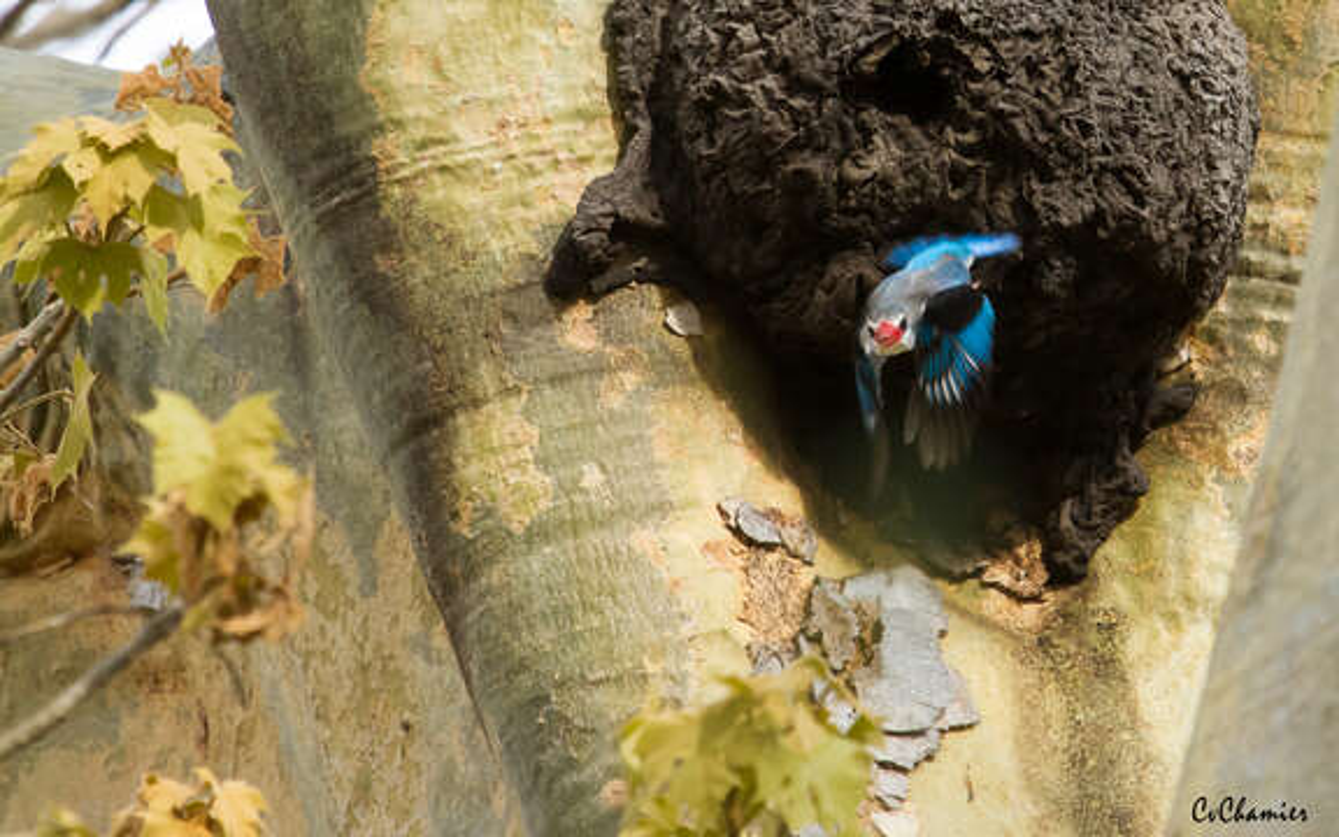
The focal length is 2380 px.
Input: Not the length, the width: how wide is the kingfisher at (933, 340), in millimeters?
Output: Roughly 91 millimetres.
Input: How much jaw opening does the leaf cluster at (222, 514) require, in millimeters?
Output: Roughly 110 millimetres.
Input: open gripper how much for the yellow leaf at (219, 456), in millimeters?
Output: Roughly 78 millimetres.
Input: How far are the yellow leaf at (219, 456) and the leaf cluster at (222, 514) from each other, in millimeters?
Output: Roughly 26 millimetres.
Input: Depth check: which is nearer the camera, the kingfisher at (933, 340) or the leaf cluster at (222, 514)?
Output: The leaf cluster.
